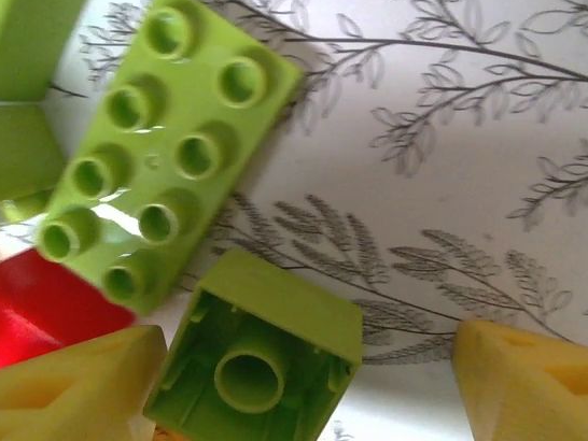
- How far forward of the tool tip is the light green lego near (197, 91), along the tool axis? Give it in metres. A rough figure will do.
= 0.01
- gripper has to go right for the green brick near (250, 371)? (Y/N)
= N.
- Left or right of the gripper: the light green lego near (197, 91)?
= left
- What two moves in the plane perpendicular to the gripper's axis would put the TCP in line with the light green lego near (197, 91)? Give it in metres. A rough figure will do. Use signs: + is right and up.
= (-0.02, 0.05)
